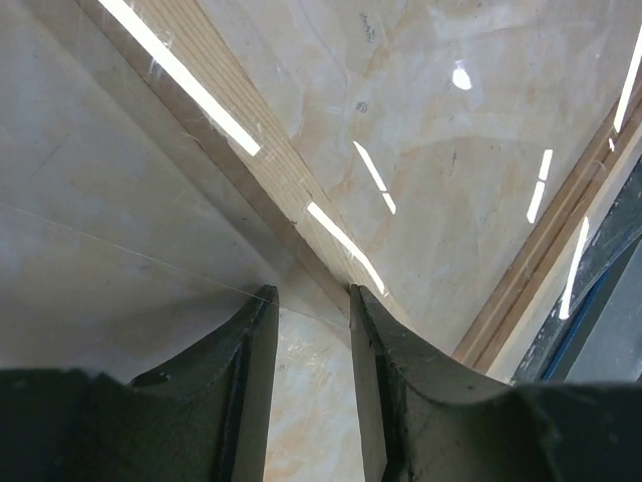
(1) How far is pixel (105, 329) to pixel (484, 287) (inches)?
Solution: ~9 in
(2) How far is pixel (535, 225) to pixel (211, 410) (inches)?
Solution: ~11 in
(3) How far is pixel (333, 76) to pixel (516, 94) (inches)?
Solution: ~5 in
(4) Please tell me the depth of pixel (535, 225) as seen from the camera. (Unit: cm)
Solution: The camera is 29 cm from pixel (535, 225).
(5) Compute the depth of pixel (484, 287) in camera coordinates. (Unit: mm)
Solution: The camera is 268 mm from pixel (484, 287).
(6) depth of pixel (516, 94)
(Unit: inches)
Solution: Maybe 9 in.
